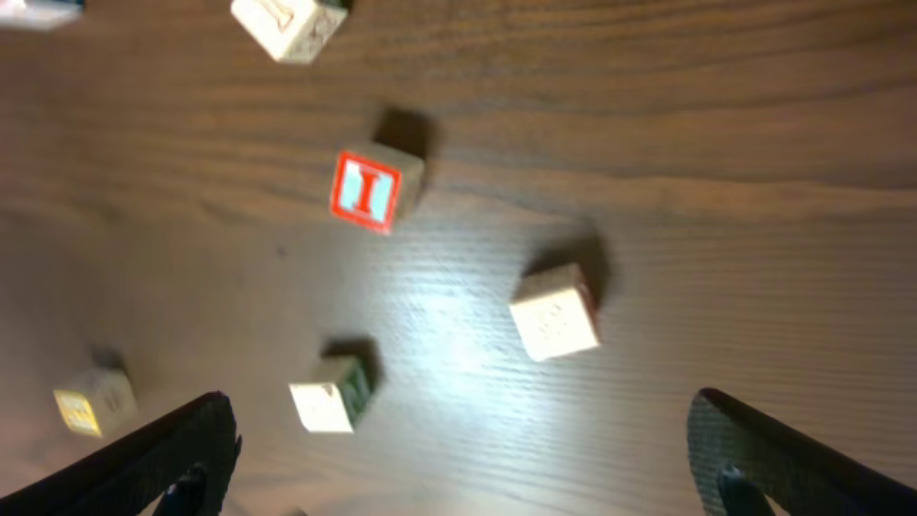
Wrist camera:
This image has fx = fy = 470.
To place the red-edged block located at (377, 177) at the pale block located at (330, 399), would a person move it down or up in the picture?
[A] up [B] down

B

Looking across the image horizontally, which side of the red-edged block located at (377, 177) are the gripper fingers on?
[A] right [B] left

A

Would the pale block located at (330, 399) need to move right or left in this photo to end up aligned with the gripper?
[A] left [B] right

B

